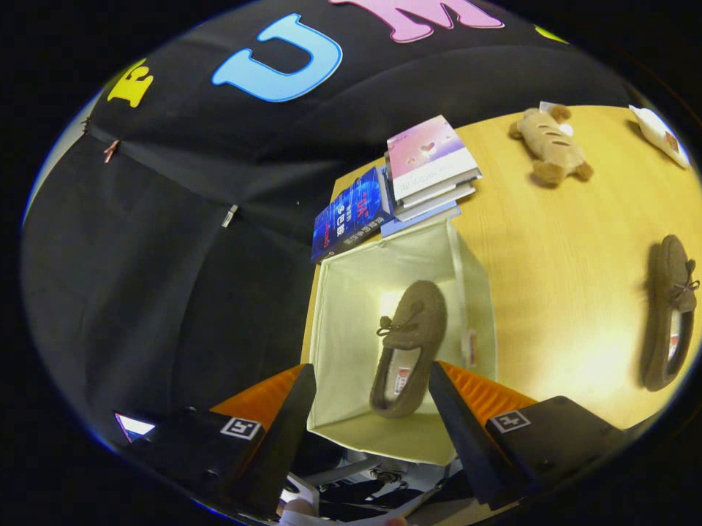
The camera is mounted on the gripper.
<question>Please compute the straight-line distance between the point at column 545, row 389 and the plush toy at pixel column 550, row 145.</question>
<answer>Approx. 43.1 cm</answer>
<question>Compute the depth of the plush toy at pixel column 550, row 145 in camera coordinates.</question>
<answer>Approx. 24.3 cm</answer>
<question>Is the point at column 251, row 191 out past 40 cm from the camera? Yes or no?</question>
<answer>Yes</answer>
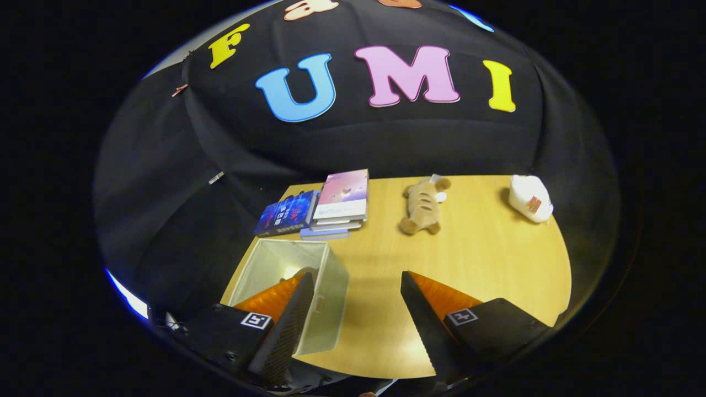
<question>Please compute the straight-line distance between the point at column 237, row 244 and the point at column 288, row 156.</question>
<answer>Approx. 64.3 cm</answer>
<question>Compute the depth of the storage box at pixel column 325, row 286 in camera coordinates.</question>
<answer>Approx. 30.5 cm</answer>
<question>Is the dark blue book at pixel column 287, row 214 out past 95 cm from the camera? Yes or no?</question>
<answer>No</answer>
